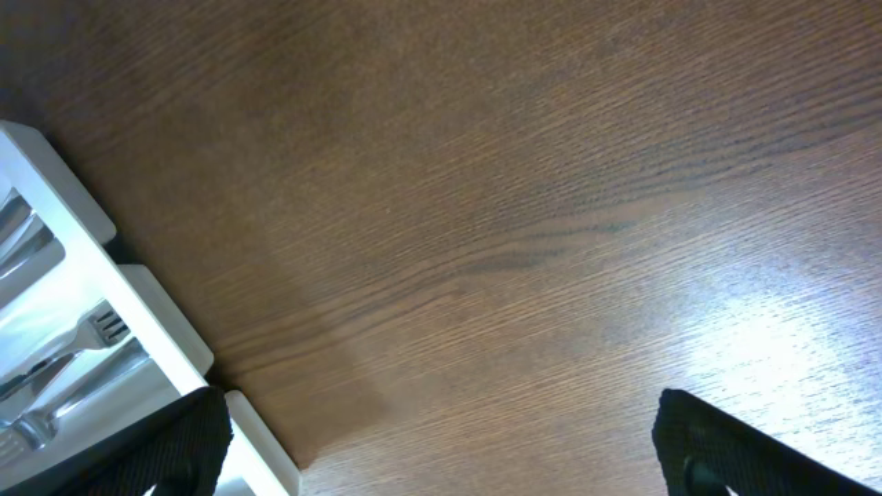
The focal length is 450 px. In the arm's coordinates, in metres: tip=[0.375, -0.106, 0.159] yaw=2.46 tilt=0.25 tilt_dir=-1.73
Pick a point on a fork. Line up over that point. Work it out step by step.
Fork: at (32, 431)
Where the gripper would land: (475, 245)
Offset right in the image ≈ -0.326 m
Offset up in the image ≈ -0.152 m
Image right, in the arm's axes = (cos(yaw), sin(yaw)) = (cos(2.46), sin(2.46)) = (-0.777, 0.630)
Image up, in the arm's axes = (-sin(yaw), cos(yaw)) = (-0.630, -0.777)
Move = offset right × image right + offset up × image up = -0.326 × (-0.777, 0.630) + (-0.152) × (-0.630, -0.777) = (0.349, -0.087) m
Target = tip + move = (0.375, -0.106) + (0.349, -0.087) = (0.724, -0.193) m
Distance to move = √(0.349² + (-0.087)²) = 0.360 m
Lined up already (within 0.02 m)? 0.360 ≥ 0.02, so no
